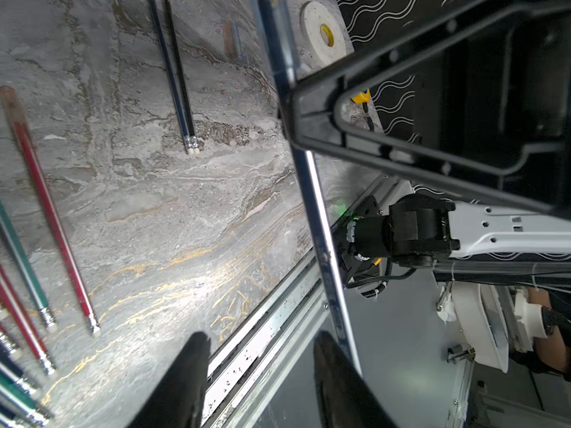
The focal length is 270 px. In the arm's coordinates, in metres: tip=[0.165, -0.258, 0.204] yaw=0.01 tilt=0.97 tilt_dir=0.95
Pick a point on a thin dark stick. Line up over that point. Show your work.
Thin dark stick: at (190, 139)
Going straight down, the gripper lands at: (120, 304)
Gap right in the picture ~ 0.049 m
Gap up in the picture ~ 0.157 m
Picture right, in the arm's axes = (cos(yaw), sin(yaw)) = (cos(0.01), sin(0.01)) = (1.000, 0.010)
Picture up, in the arm's axes = (-sin(yaw), cos(yaw)) = (-0.010, 1.000)
Move = gap right * picture right + gap up * picture up = 0.049 * (1.000, 0.010) + 0.157 * (-0.010, 1.000) = (0.047, 0.157) m
Goal = tip + move = (0.165, -0.258) + (0.047, 0.157) = (0.212, -0.101) m
Distance to move = sqrt(0.047**2 + 0.157**2) = 0.164 m
Already lined up (within 0.02 m)? 0.164 >= 0.02, so no
